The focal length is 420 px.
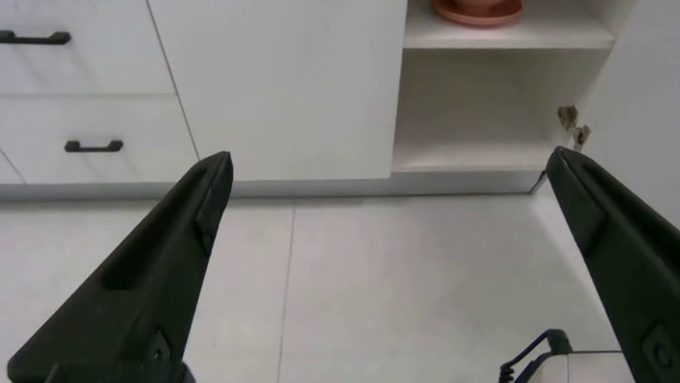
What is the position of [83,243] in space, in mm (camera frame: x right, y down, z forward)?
(-539, 110, 929)

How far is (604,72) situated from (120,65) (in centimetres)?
84.3

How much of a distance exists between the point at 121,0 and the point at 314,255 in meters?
0.554

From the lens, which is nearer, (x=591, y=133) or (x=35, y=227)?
(x=591, y=133)

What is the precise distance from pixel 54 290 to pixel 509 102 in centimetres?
107.6

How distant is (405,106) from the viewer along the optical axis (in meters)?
1.032

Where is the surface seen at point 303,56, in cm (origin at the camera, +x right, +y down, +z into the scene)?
(-5.8, -22.2, 70.5)

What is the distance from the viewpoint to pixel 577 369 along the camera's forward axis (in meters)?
0.460

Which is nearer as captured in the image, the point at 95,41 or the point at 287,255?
the point at 95,41

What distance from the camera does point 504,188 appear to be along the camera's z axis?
3.246 ft

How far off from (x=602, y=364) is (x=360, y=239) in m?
0.529

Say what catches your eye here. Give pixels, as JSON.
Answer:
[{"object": "thin looped black cable", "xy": [533, 356]}]

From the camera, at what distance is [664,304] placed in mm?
80

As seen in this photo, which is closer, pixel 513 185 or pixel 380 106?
pixel 380 106

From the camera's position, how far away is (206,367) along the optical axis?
29.22 inches

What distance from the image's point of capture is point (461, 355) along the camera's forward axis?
0.738 meters

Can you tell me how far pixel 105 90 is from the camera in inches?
29.70

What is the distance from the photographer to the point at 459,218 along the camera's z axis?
94.0cm
